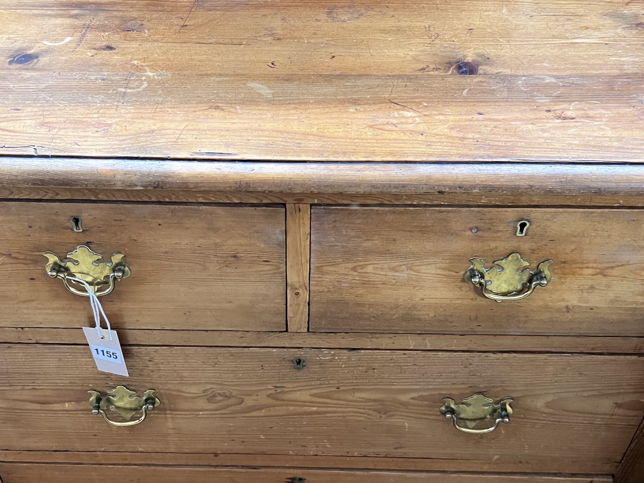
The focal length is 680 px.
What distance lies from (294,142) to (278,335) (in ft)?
0.83

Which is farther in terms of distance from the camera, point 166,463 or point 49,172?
point 166,463

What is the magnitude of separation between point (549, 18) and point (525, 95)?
203 millimetres

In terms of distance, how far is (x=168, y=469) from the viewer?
0.97 m

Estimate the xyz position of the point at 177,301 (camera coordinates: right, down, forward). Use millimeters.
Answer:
(-167, 69, 773)

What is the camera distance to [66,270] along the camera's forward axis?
2.41ft

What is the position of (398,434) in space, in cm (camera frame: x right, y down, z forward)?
(10, 26, 92)

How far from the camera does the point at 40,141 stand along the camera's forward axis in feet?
2.18

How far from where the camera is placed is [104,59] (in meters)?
0.79

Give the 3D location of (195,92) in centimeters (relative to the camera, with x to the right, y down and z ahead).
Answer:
(-14, -16, 74)

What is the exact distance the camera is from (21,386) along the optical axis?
2.81ft

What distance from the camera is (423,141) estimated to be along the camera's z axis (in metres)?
0.68

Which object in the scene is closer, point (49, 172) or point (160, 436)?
point (49, 172)

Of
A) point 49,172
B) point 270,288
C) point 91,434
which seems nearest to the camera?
point 49,172

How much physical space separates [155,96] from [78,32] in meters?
0.19

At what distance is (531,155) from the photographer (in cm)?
67

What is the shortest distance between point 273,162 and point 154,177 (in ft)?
0.37

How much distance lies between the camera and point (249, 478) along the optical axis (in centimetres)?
98

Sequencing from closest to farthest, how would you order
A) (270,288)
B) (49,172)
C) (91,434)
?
(49,172)
(270,288)
(91,434)

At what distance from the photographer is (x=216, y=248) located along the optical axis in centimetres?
72

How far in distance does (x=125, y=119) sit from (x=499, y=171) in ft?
1.24

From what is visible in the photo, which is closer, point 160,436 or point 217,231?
point 217,231

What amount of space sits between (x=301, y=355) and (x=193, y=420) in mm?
196
